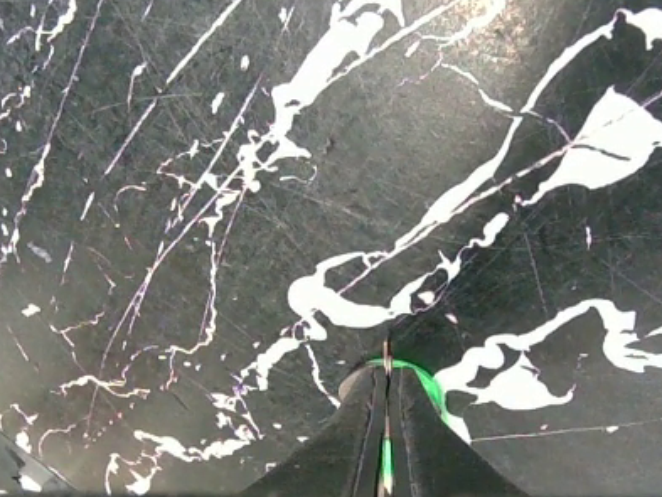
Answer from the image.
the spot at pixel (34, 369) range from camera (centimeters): 23.6
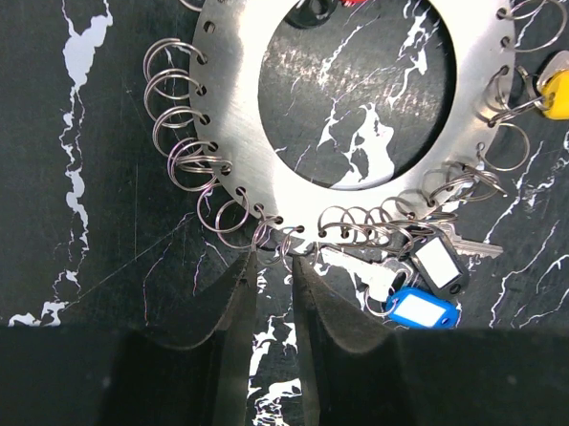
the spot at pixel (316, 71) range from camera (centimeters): 15.6
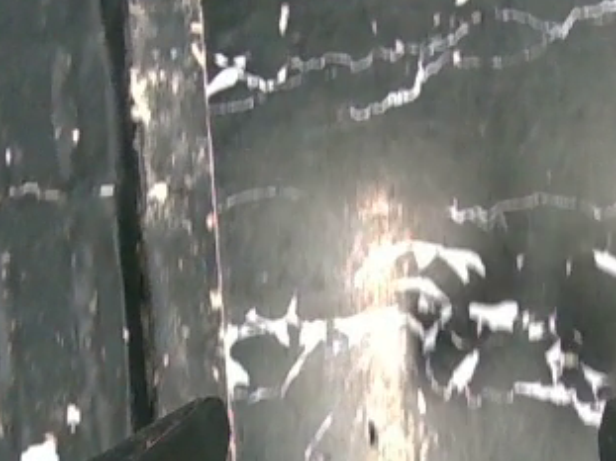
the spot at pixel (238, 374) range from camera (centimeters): 25.4
